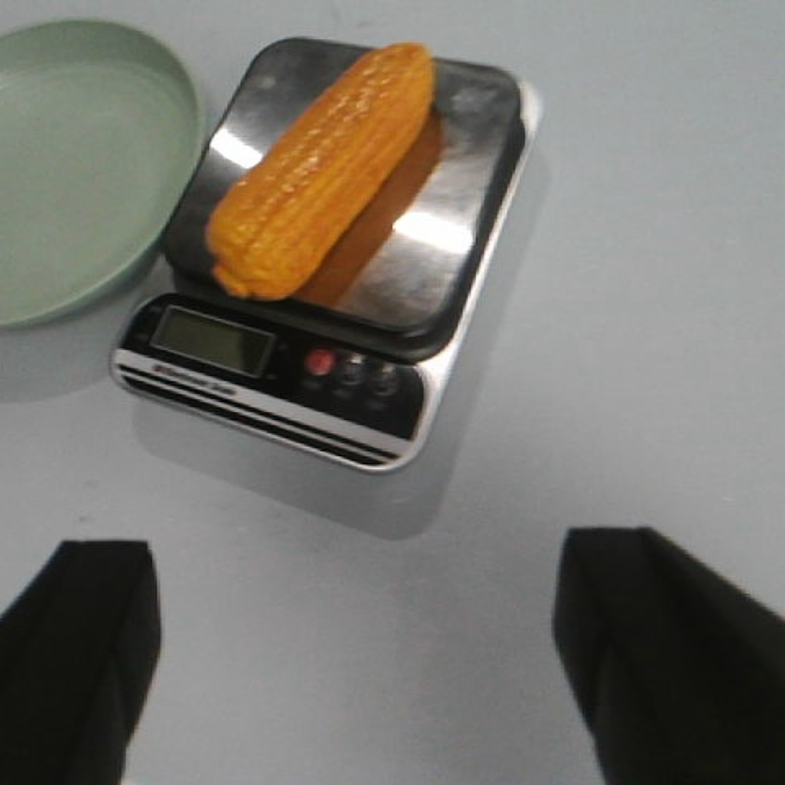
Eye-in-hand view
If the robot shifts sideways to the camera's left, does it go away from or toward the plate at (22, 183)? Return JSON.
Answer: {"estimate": "toward"}
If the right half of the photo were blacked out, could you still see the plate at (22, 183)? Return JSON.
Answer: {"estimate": "yes"}
